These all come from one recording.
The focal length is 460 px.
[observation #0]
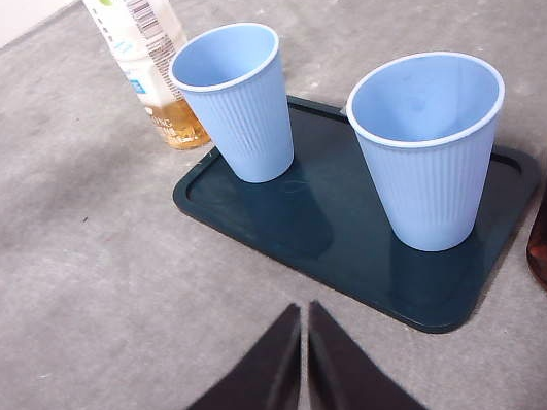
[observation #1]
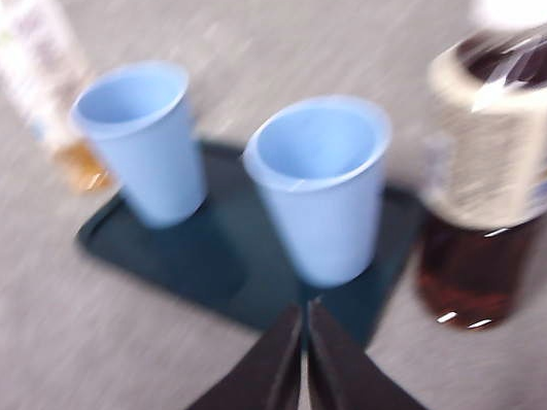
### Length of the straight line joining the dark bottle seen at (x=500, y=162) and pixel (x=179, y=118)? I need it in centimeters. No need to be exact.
22

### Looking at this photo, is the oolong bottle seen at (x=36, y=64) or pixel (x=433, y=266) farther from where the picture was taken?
oolong bottle seen at (x=36, y=64)

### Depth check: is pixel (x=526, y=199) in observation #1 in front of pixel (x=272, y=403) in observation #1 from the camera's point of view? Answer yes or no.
No.

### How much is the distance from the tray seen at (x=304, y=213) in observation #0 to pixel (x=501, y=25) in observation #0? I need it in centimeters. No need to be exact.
29

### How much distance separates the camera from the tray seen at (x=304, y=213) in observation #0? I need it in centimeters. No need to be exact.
36

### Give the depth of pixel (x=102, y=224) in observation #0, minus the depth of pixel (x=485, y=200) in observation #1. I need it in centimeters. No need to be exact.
21

